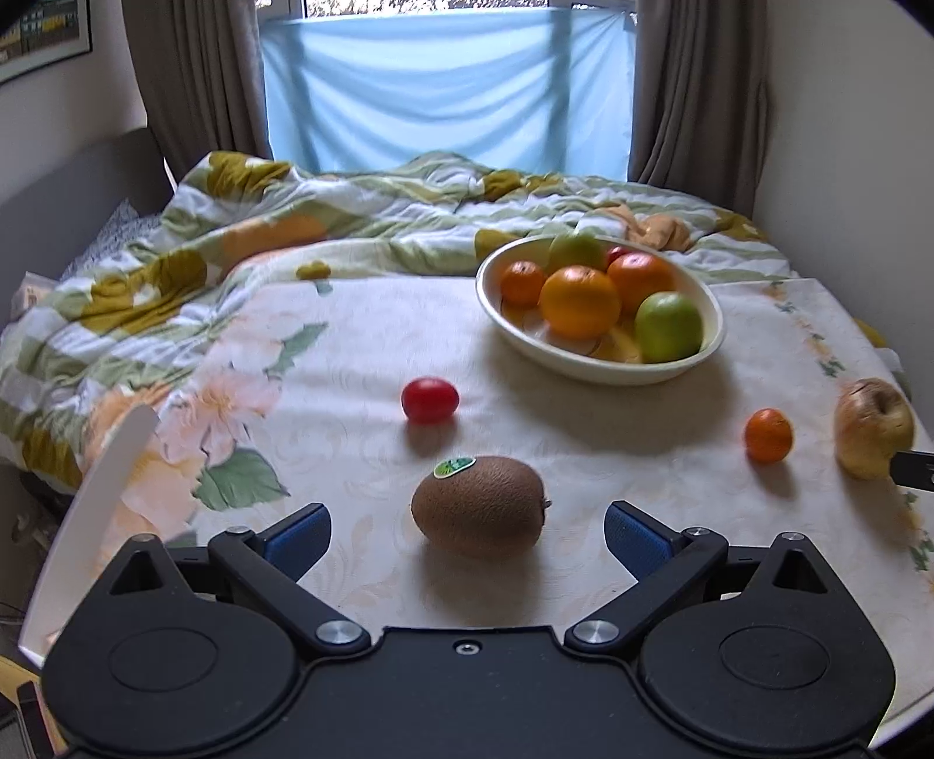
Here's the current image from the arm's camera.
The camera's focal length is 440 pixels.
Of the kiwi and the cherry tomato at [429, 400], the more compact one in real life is the cherry tomato.
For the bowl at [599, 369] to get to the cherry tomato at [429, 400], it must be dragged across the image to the left.
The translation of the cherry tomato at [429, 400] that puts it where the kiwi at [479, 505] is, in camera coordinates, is 3 cm right, 5 cm down and 7 cm back.
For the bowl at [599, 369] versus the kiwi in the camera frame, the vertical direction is up.
